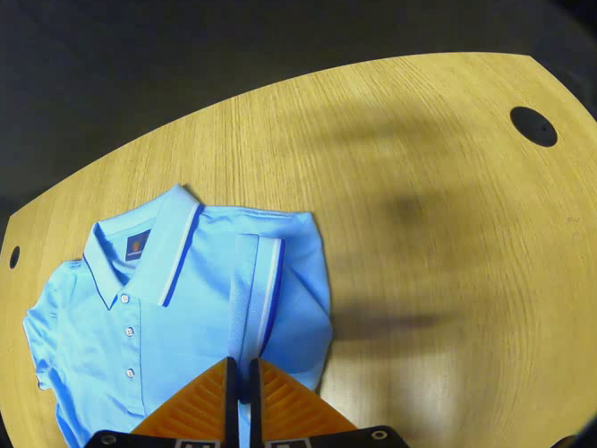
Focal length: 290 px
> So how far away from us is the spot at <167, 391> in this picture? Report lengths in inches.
7.1 inches
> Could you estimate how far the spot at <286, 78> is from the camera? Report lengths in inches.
11.3 inches
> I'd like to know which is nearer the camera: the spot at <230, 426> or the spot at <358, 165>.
the spot at <230, 426>
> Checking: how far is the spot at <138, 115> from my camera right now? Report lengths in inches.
11.3 inches
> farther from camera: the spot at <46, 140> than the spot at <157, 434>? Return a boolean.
true
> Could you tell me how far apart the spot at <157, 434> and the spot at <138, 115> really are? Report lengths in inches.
14.0 inches
